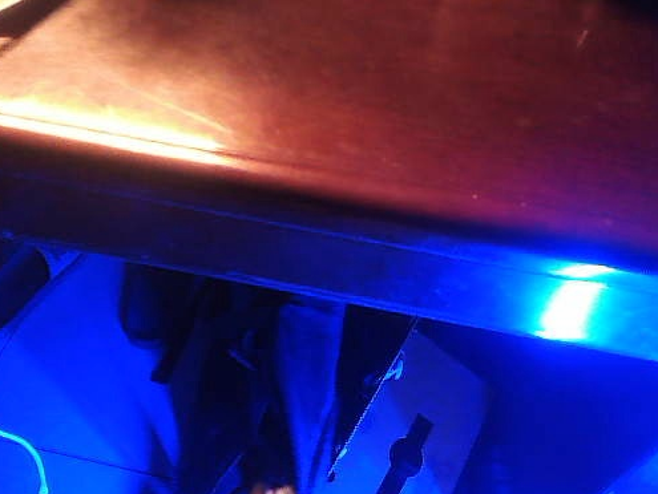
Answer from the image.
The surface at 186,291 sits 1091 mm from the camera.
The surface at 505,1 sits 316 mm from the camera.
The estimated depth of the surface at 134,162 from the camera is 227 mm.
The distance between the camera and the surface at 428,359 comes out to 783 mm.
Relative to the surface at 609,116, the surface at 136,326 is further back by 787 mm.
Measured in 3D, the distance from the surface at 136,326 to the surface at 134,162 is 875 mm.
